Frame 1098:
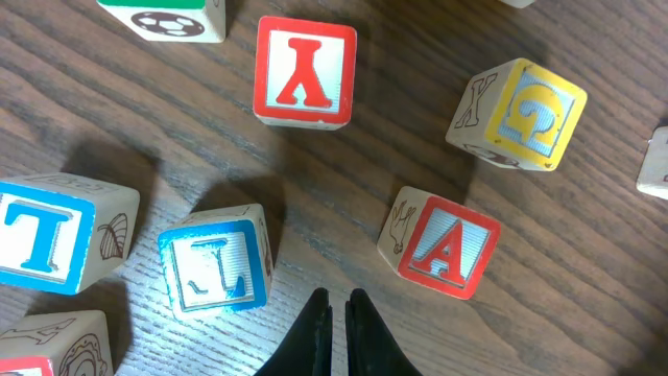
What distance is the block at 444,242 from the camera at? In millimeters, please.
114 millimetres.
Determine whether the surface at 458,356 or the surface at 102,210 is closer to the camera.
The surface at 102,210.
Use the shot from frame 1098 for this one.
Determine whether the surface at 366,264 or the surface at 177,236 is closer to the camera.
The surface at 177,236.
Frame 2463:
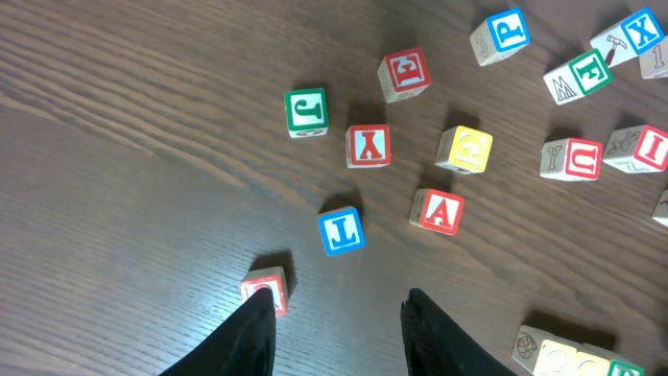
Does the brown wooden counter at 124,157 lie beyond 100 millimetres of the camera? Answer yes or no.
Yes.
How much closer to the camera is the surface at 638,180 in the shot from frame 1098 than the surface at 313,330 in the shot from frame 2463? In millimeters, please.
127 millimetres.
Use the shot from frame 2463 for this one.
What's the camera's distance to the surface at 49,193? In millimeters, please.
265 millimetres.
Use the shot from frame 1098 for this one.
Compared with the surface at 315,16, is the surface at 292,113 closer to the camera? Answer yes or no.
Yes.
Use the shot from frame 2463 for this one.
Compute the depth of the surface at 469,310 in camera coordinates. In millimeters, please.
291 millimetres.
